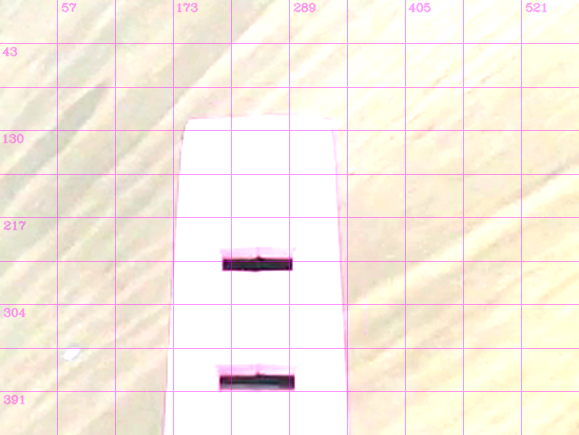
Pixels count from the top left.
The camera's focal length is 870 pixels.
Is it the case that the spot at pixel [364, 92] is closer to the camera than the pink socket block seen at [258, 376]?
No.
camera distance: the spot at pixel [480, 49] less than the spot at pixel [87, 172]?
Yes.
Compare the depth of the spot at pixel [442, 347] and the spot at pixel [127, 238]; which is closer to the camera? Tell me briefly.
Should be the spot at pixel [442, 347].
